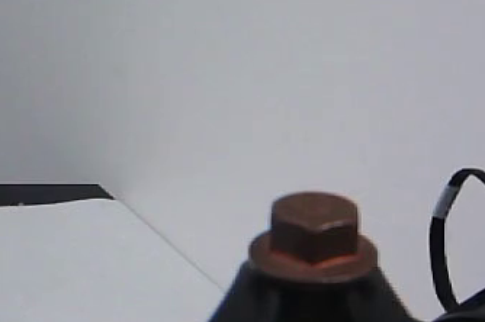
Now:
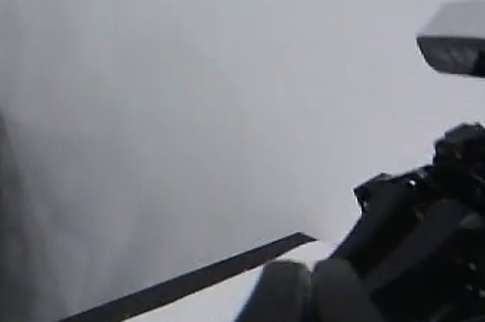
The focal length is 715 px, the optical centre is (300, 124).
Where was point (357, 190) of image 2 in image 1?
moved
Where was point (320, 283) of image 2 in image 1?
on the gripper
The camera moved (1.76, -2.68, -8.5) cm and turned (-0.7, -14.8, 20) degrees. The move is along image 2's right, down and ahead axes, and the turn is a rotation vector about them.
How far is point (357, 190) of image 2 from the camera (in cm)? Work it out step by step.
Match in image 1: it moved, so can't triangulate
Estimated depth ≈ 30.3 cm
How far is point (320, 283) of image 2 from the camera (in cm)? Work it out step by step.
Match in image 1: it moves with the camera, so can't triangulate
Estimated depth ≈ 10.8 cm
